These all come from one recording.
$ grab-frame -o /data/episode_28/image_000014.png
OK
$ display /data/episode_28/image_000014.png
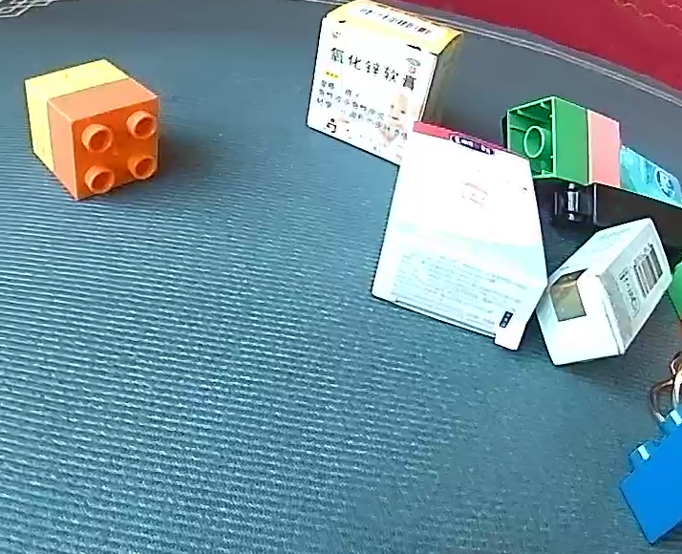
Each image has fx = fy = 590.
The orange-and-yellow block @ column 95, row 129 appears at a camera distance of 0.164 metres.
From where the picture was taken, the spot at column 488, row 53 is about 0.400 metres away.
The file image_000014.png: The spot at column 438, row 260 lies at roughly 0.159 metres from the camera.
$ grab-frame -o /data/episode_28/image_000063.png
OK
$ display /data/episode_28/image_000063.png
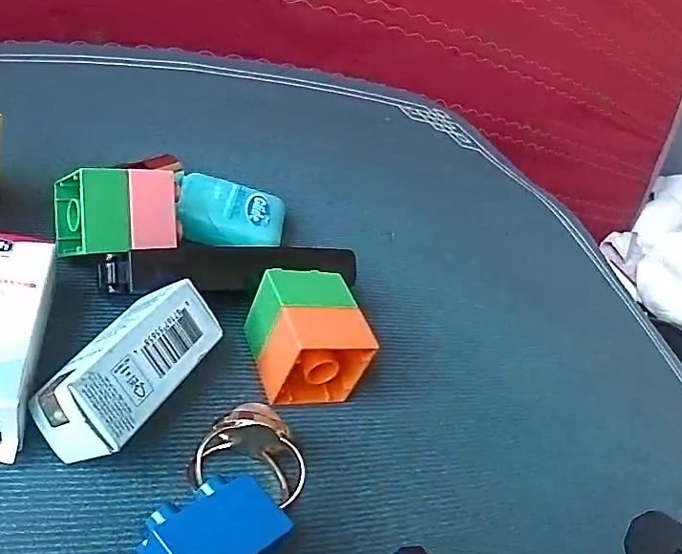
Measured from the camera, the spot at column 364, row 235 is 0.324 metres away.
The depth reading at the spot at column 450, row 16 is 0.687 metres.
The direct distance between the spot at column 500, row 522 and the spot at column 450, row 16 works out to 0.643 metres.
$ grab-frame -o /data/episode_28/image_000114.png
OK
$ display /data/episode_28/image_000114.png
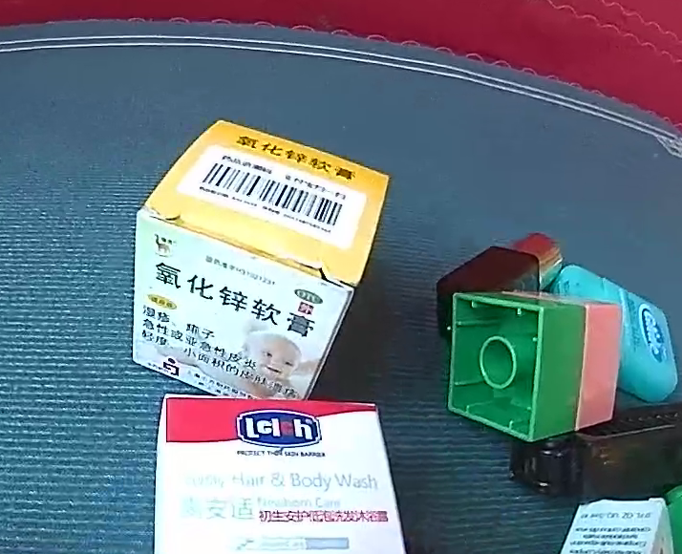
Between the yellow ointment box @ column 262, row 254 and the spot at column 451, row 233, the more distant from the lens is the spot at column 451, row 233.
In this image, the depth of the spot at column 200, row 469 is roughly 0.100 metres.
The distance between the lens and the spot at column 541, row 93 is 0.418 metres.
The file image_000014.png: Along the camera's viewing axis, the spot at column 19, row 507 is 0.101 metres out.
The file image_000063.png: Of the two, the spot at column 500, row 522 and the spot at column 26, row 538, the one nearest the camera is the spot at column 26, row 538.
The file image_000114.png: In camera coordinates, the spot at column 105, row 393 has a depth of 0.135 metres.
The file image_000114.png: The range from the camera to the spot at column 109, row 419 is 0.129 metres.
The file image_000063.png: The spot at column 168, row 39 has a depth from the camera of 0.533 metres.
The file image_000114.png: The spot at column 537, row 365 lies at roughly 0.130 metres from the camera.
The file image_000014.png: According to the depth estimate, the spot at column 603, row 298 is 0.154 metres from the camera.
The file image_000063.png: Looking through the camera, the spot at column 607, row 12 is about 0.828 metres away.
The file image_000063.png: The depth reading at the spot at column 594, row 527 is 0.224 metres.
